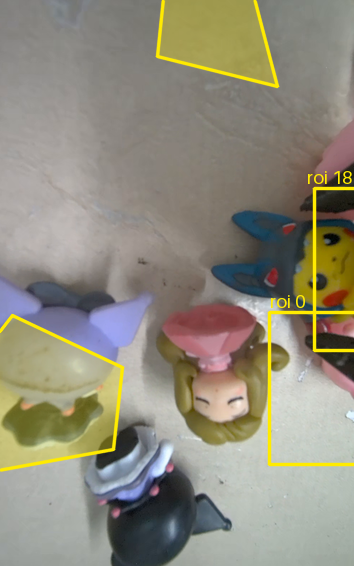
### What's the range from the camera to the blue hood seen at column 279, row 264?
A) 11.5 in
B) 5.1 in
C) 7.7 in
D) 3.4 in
D)

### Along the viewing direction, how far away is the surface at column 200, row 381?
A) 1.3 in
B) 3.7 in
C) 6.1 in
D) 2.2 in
B)

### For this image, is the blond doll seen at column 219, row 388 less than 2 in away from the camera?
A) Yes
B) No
B)

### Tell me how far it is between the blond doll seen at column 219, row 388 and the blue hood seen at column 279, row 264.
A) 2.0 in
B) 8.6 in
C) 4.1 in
A)

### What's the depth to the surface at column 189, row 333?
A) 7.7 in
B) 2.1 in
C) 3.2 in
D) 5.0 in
C)

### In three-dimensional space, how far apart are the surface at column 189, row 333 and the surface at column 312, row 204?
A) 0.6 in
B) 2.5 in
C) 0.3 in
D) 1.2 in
B)

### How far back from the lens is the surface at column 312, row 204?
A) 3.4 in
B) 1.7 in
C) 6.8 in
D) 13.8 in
A)

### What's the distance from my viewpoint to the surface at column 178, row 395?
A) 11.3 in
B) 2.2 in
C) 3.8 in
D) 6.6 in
C)

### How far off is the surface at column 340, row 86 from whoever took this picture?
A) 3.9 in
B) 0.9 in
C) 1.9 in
A)

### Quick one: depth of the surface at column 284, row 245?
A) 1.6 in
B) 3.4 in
B)

